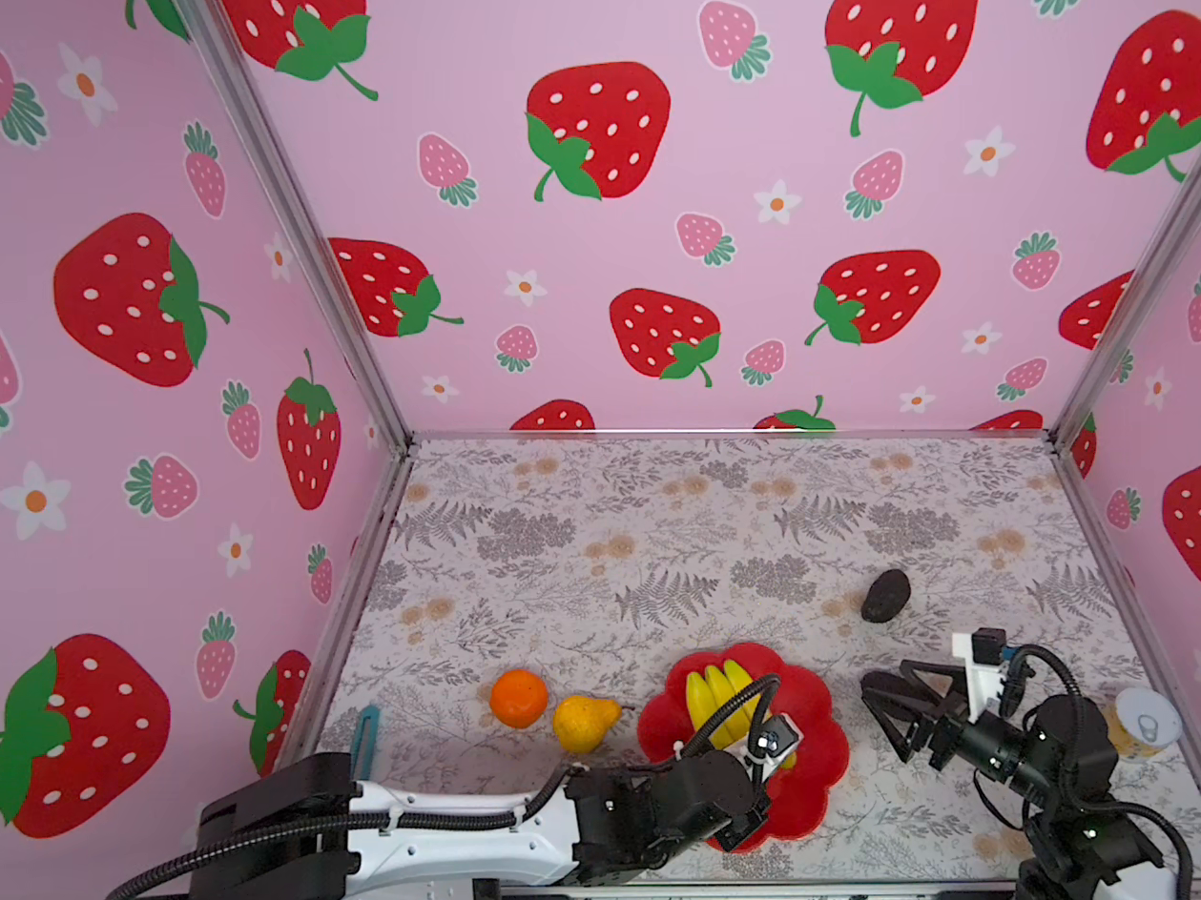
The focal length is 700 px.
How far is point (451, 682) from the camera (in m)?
0.950
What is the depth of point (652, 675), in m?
0.952
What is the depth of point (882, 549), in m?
1.088
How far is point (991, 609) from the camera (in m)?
1.020
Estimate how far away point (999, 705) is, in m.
0.710
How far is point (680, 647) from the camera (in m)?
0.982
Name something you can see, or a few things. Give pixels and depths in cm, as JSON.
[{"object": "dark avocado", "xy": [887, 594], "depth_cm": 99.5}]
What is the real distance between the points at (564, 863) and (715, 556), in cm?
59.4
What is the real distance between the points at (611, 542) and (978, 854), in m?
0.646
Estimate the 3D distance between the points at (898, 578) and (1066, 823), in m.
0.417
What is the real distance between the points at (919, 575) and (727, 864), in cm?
50.1
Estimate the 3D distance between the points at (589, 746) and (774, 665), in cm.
25.6
